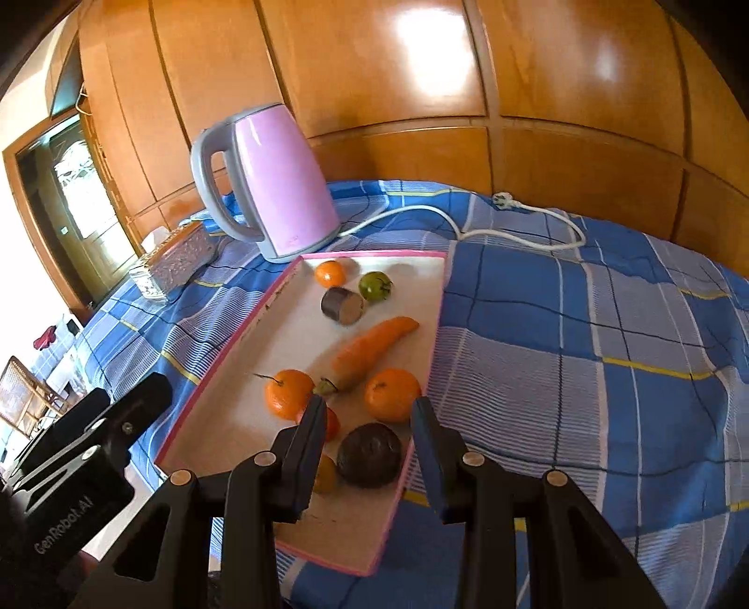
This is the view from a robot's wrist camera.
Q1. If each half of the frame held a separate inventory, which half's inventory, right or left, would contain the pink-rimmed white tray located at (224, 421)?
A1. Left

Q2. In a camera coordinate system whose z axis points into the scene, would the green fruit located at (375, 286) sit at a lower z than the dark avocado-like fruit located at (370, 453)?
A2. No

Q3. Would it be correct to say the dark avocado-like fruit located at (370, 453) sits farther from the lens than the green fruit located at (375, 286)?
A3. No

